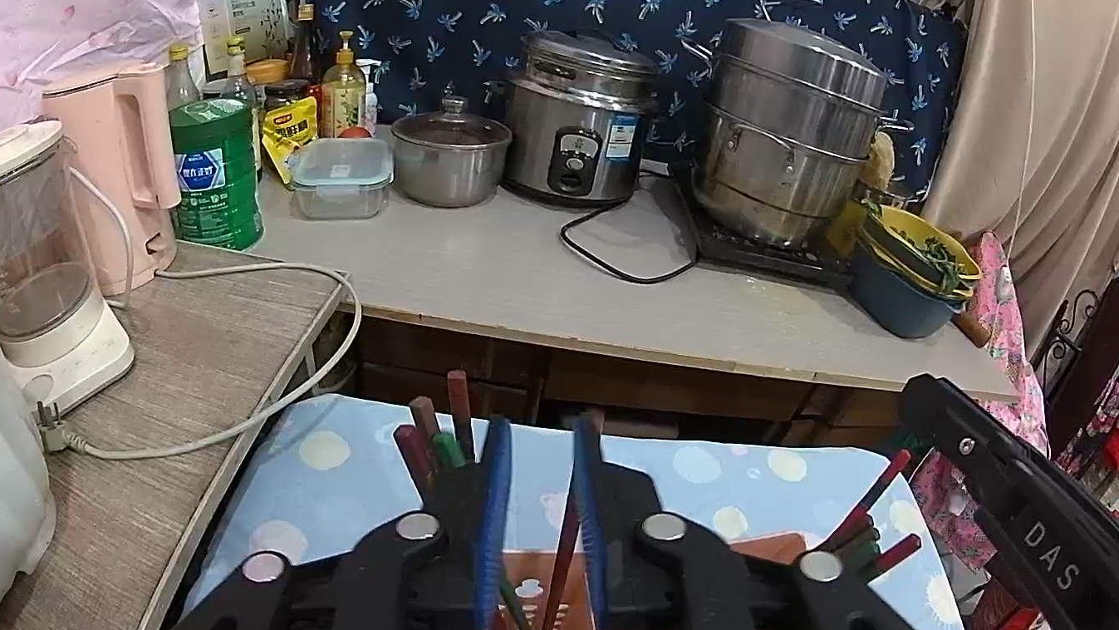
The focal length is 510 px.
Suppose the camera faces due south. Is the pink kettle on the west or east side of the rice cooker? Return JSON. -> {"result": "east"}
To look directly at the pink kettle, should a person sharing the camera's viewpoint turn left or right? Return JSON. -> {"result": "left"}
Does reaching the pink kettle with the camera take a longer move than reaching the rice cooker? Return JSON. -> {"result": "no"}
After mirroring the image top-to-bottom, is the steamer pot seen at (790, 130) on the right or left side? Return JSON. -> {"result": "right"}
